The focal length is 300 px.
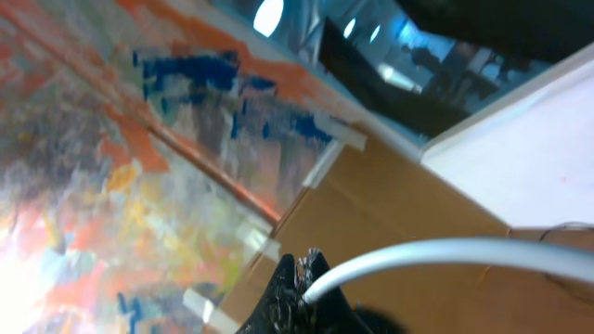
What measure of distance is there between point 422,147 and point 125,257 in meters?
1.023

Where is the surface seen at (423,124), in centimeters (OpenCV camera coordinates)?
(40.4, -12.7, 93.7)

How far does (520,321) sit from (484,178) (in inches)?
14.19

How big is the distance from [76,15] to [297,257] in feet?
3.925

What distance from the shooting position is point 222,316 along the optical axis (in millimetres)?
898

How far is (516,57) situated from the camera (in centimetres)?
59.1

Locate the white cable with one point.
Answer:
(445,252)

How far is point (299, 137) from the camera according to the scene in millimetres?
1033

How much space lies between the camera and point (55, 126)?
1.016 metres

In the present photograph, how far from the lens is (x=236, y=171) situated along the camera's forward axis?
39.55 inches

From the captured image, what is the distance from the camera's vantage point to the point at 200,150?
1020 millimetres

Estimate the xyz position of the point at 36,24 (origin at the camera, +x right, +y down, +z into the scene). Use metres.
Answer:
(-0.945, -0.517, 1.095)

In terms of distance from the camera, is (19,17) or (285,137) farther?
(19,17)

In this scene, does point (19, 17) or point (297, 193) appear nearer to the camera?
point (297, 193)

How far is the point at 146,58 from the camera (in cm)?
109.5

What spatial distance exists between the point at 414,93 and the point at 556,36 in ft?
1.179

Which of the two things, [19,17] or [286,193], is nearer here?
[286,193]

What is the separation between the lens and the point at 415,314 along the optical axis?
901mm
